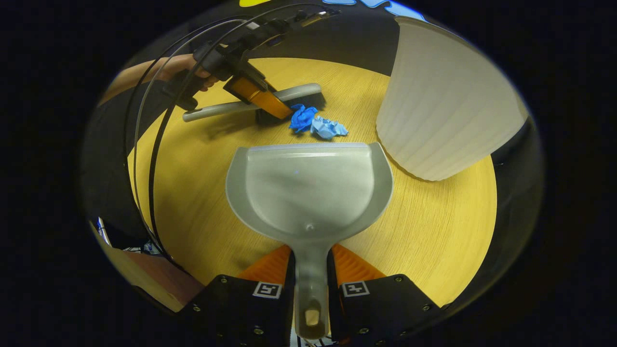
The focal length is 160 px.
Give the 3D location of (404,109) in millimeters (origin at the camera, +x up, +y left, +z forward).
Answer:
(91, -111, 140)

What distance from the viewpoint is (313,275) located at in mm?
106

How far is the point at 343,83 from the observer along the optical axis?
12.10 inches

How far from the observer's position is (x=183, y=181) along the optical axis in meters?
0.217

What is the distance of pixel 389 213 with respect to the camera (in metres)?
0.183

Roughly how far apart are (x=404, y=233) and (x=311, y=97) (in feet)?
1.008

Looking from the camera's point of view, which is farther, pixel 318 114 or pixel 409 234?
pixel 318 114

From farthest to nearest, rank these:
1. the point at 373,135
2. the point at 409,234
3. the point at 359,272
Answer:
the point at 373,135 > the point at 409,234 > the point at 359,272

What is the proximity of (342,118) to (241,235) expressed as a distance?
26.8 cm

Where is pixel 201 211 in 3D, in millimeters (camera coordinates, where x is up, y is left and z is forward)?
(-61, 170, 194)

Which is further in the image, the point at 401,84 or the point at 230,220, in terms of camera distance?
the point at 230,220

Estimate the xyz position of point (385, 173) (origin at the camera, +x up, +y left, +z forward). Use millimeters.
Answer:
(5, -88, 164)

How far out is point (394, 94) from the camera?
14.6 centimetres

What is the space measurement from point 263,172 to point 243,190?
38mm

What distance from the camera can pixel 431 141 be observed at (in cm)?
13.0

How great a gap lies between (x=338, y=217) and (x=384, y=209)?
0.056 m

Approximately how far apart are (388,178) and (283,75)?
1.317 ft

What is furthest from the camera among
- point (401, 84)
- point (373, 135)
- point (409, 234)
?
point (373, 135)

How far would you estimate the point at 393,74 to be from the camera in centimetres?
13.1

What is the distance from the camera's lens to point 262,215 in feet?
0.565

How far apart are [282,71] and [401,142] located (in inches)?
16.13

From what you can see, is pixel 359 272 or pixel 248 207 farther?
pixel 248 207

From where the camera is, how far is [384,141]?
0.696 ft
